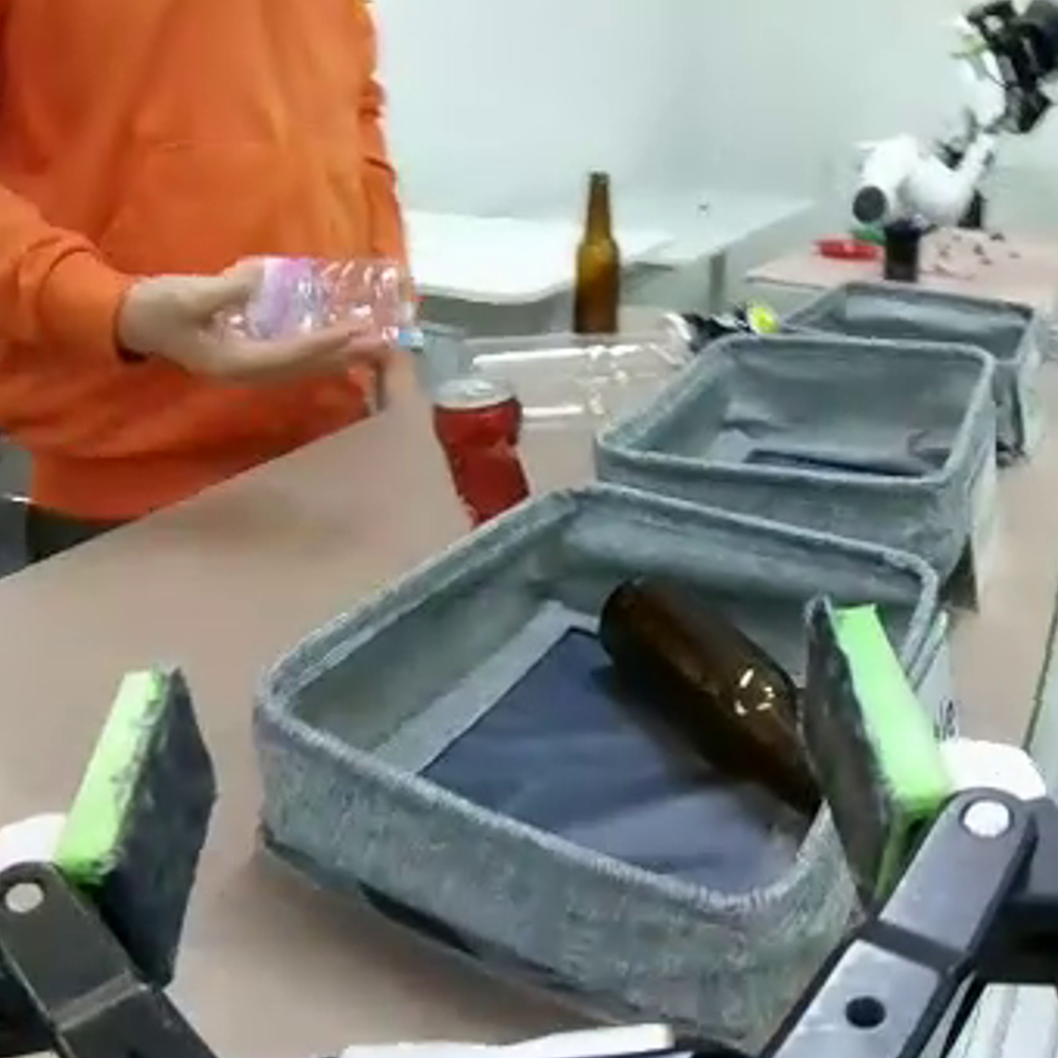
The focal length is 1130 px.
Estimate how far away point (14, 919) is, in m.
0.091
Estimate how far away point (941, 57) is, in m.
3.105
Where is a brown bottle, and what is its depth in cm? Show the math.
Location: (679, 655)
Edges: (685, 735), (760, 651)
Size in pixels = sqrt((760 - 685)^2 + (735 - 651)^2) = 113 px
True size ≈ 5.2 cm
Depth = focal length * true size / size in pixels = 1130 * 5.2 / 113 = 52.0 cm
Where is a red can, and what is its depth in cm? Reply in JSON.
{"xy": [480, 415], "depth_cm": 66.2}
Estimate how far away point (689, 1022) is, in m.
0.319
